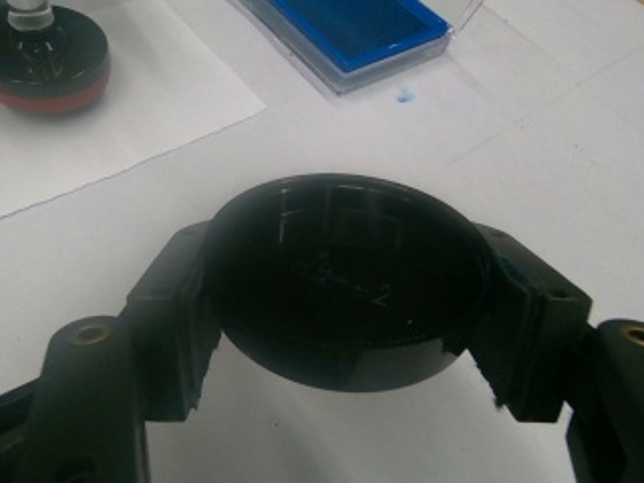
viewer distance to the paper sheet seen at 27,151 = 17 cm
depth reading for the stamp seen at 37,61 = 16 cm
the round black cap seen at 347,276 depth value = 11 cm
